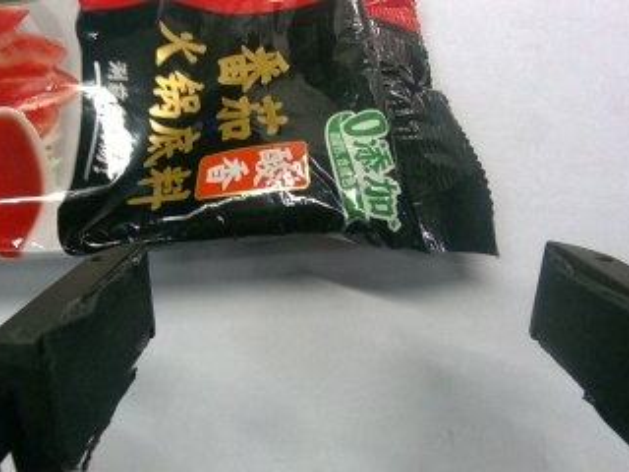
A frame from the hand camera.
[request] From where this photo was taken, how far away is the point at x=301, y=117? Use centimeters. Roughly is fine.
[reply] Around 14 cm.
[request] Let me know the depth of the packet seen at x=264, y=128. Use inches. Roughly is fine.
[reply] The packet seen at x=264, y=128 sits about 5 in away.
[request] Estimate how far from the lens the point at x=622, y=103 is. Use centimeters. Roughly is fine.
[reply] About 19 cm.
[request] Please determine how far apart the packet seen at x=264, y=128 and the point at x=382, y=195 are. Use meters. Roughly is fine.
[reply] Around 0.04 m, point to point.
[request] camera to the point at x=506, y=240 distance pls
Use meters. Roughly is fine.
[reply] 0.16 m.
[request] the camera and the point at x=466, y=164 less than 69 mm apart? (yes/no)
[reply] no
